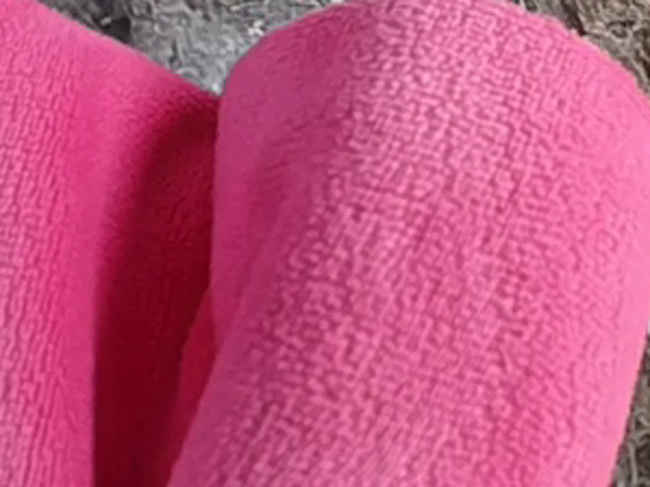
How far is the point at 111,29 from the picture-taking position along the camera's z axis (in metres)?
0.127

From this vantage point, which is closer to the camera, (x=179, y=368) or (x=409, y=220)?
(x=409, y=220)

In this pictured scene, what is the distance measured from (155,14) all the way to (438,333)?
0.088 metres

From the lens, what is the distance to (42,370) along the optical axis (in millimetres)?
88

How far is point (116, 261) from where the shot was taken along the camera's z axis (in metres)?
0.099

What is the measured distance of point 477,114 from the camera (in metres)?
0.081

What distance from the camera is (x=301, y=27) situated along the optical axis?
92 millimetres

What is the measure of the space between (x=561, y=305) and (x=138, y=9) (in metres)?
0.094

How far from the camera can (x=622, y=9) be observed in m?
0.205

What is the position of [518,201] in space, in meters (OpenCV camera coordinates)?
(0.021, -0.005, 0.080)

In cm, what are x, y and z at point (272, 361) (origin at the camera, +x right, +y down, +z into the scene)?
(-0.5, 1.2, 7.4)

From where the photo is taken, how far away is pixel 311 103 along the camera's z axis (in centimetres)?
8.4

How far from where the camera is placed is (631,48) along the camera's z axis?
20.2 centimetres

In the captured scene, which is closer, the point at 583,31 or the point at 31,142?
the point at 31,142

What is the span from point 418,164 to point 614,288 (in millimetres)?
26

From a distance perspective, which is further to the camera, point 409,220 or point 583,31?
point 583,31

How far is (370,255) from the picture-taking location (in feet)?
0.249

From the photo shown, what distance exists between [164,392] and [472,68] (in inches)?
2.30

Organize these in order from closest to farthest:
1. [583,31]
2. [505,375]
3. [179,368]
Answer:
1. [505,375]
2. [179,368]
3. [583,31]

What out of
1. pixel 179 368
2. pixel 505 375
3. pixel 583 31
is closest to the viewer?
pixel 505 375

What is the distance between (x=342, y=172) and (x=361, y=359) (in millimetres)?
20

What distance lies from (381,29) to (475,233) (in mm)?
26

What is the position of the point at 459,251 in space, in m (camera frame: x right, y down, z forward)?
(0.014, 0.001, 0.077)
